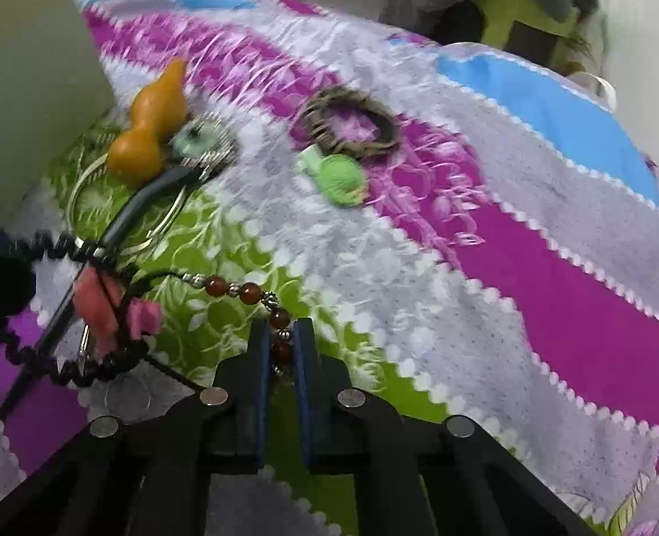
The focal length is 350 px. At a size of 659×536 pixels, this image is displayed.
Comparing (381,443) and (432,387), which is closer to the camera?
(381,443)

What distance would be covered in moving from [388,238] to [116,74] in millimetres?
214

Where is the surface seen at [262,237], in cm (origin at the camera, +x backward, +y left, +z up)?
(-14.8, 2.8, 1.3)

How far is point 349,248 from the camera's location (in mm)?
154

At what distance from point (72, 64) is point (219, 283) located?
14.8 cm

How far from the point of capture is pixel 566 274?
0.520ft

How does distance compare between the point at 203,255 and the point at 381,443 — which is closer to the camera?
the point at 381,443

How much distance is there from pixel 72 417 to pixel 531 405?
0.620ft

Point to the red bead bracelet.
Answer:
[249, 294]

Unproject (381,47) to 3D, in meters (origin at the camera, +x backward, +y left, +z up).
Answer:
(-0.192, -0.038, 0.138)

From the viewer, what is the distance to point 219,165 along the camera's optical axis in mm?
151

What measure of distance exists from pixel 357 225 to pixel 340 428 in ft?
0.330

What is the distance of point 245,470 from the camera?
6.9 centimetres

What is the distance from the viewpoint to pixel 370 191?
0.169m

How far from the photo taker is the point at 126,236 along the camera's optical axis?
138mm

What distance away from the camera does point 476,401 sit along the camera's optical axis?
0.127 meters

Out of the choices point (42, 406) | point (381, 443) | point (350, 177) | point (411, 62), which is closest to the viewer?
point (381, 443)

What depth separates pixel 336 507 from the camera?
0.108m
